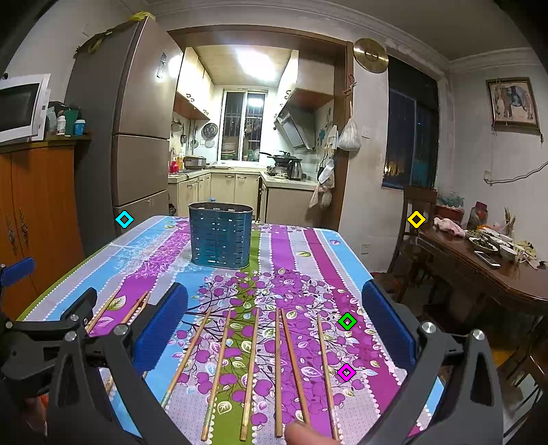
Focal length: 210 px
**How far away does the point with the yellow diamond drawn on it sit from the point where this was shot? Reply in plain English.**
The z-distance from the camera to the point with the yellow diamond drawn on it is 5.6 feet.

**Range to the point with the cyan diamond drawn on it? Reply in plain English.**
The depth of the point with the cyan diamond drawn on it is 2.9 feet.

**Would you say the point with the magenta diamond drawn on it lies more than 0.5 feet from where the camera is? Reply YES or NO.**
YES

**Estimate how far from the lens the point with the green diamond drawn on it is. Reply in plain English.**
The depth of the point with the green diamond drawn on it is 1.1 feet.

